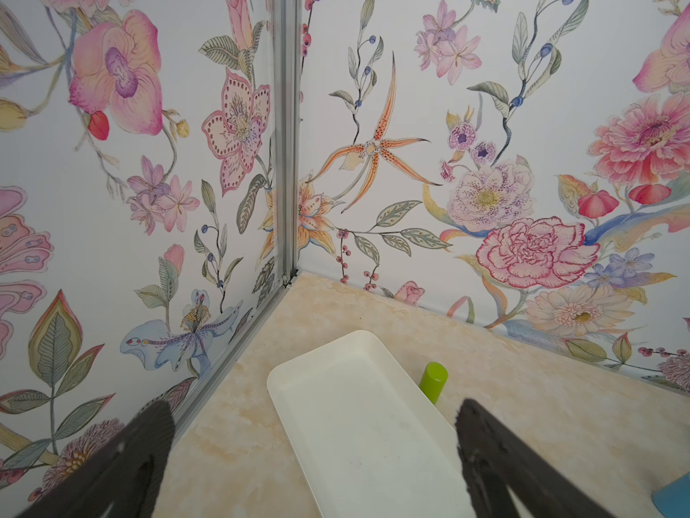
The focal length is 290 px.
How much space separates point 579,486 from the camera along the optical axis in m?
0.392

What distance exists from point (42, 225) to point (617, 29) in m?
0.620

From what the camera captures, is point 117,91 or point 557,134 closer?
point 117,91

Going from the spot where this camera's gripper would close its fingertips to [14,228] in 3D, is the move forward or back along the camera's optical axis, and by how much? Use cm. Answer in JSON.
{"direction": "forward", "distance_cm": 9.5}

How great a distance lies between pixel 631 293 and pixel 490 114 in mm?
347

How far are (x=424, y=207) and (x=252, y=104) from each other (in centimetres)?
33.0

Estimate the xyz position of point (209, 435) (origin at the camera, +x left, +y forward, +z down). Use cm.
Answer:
(17.6, 36.4, 21.4)

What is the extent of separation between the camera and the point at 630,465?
42.3 cm

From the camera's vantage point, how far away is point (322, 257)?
2.152 feet

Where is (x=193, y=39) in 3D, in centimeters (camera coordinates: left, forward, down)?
(16.7, 29.9, -22.7)

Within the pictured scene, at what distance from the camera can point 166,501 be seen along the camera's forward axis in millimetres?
306

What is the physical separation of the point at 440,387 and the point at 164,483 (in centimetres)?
35.8

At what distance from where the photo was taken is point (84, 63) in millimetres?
208

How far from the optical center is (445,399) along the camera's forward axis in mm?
458

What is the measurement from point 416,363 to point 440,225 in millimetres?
229

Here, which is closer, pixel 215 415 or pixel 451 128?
pixel 215 415

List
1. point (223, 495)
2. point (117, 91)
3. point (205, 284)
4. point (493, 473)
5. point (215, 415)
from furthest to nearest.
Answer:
point (205, 284)
point (215, 415)
point (223, 495)
point (117, 91)
point (493, 473)

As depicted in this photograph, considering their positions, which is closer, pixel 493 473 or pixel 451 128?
pixel 493 473

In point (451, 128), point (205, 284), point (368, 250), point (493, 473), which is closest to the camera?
point (493, 473)

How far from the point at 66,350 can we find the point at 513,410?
1.850 ft

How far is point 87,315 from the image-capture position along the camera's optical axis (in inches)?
10.31

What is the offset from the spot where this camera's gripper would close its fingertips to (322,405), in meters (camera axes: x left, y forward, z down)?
(0.025, 0.324, 0.148)

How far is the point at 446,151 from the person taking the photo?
1.568 feet

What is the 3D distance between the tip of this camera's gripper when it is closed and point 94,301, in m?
0.294

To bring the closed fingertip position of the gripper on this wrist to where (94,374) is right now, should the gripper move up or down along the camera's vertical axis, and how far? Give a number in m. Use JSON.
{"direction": "down", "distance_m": 0.067}

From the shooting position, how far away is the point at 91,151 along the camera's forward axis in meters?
0.228

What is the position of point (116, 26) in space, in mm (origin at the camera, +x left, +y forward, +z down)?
(194, 223, -185)
